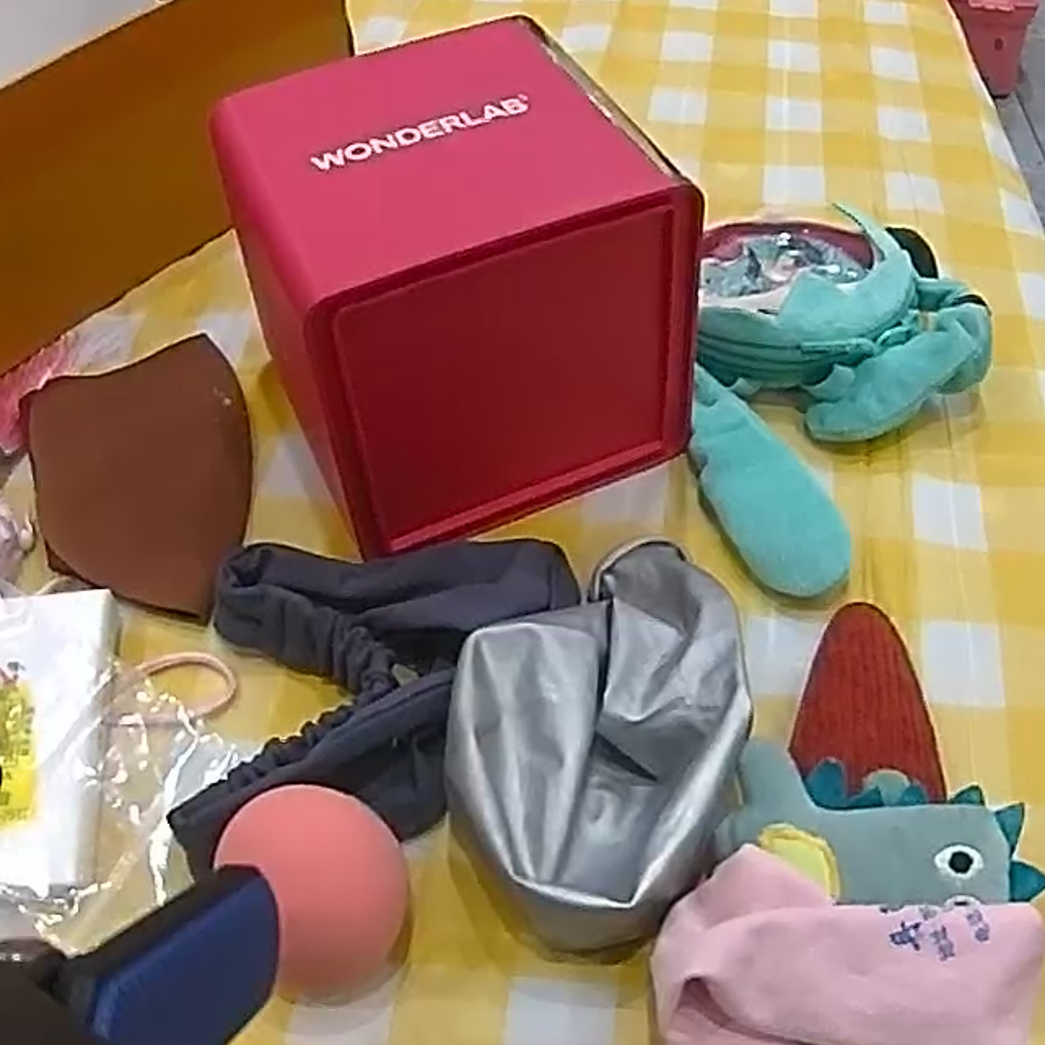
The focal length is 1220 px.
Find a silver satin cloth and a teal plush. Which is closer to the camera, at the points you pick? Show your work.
Silver satin cloth: at (598, 728), depth ≈ 31.7 cm
Teal plush: at (760, 492), depth ≈ 37.7 cm
Depths: 31.7 < 37.7
Closer to the camera: silver satin cloth
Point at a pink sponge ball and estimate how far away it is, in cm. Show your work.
Position in the image: (318, 845)
Edges: (274, 788), (371, 978)
Apparent span = sqrt((371 - 274)^2 + (978 - 788)^2) = 213 px
Real span ≈ 5.1 cm
Distance = focal length * real span / apparent span = 1220 * 5.1 / 213 = 29.2 cm
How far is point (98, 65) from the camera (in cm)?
37.7
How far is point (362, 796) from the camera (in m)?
0.31
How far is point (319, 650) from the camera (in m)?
0.34
